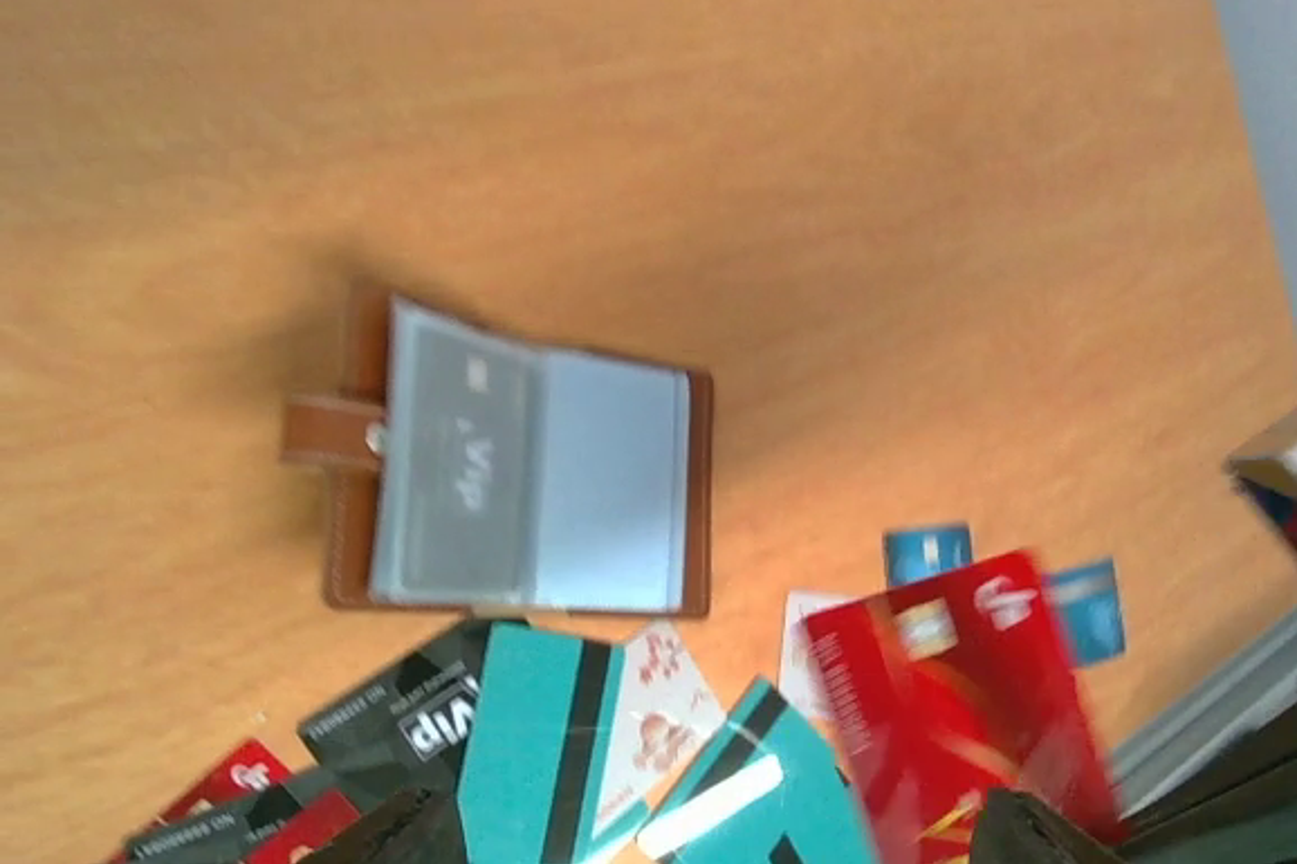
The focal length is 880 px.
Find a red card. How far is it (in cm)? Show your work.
Position in the image: (963, 746)
Edges: (860, 799), (1090, 723)
Span in pixels = sqrt((1090 - 860)^2 + (799 - 723)^2) = 242 px
Physical span ≈ 5.1 cm
Depth = focal length * physical span / span in pixels = 880 * 5.1 / 242 = 18.5 cm
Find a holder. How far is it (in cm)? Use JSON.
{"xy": [528, 485], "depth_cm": 32.1}
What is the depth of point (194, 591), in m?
0.28
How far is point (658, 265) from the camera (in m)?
0.36
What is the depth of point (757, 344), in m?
0.38
